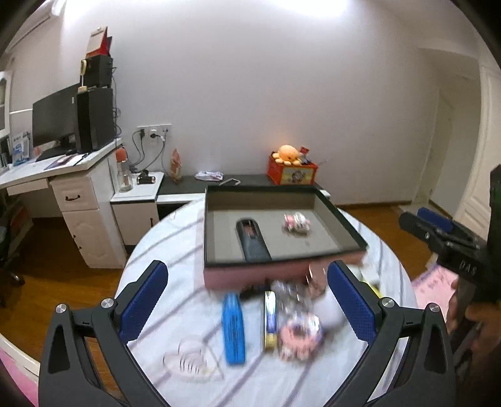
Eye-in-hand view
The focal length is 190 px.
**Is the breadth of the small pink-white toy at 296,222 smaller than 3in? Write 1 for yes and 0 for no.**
1

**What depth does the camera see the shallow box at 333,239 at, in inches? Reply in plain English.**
15.2in, roughly.

